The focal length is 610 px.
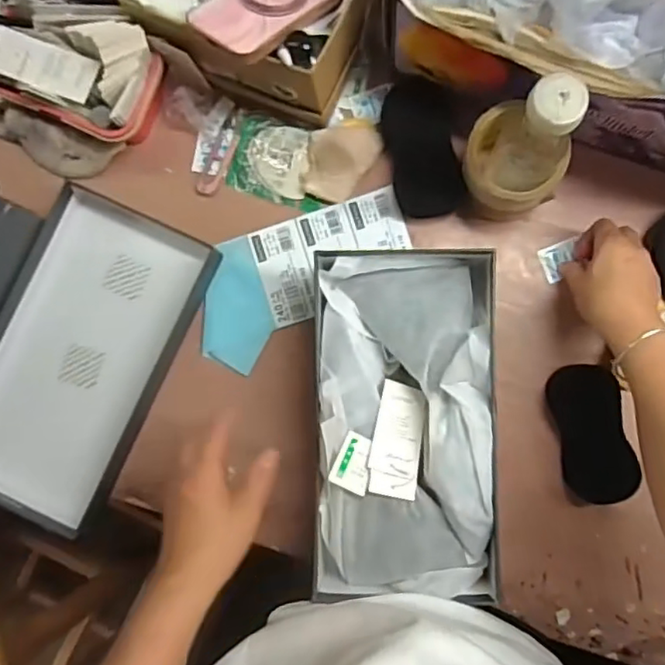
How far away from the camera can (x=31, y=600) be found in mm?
1249

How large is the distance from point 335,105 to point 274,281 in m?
0.188

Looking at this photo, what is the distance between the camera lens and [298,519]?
604mm

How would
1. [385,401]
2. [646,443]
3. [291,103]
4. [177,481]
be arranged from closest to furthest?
1. [646,443]
2. [177,481]
3. [385,401]
4. [291,103]

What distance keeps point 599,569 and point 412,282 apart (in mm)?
331

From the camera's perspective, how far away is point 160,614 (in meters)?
0.405

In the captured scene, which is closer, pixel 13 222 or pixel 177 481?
pixel 177 481

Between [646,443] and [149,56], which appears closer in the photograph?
[646,443]

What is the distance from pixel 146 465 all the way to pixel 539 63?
0.498m

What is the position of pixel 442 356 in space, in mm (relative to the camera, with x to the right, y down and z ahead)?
(95, 20, 510)

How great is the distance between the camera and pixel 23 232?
588 mm

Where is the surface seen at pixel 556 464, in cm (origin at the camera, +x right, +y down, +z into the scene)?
(22.1, 13.0, 58.2)

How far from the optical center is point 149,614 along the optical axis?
405 millimetres

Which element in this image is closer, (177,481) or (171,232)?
(177,481)

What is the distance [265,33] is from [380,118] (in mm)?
149

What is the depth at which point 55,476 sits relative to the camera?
59.8cm

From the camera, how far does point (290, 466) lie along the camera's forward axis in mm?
609

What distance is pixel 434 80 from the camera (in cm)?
55.9

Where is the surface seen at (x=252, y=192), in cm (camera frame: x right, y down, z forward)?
(-7.8, -14.0, 62.0)

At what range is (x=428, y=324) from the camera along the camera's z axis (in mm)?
522

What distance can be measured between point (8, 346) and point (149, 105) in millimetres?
271

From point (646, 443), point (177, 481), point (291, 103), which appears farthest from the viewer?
point (291, 103)

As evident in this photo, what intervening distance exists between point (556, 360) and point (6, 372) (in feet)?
1.767
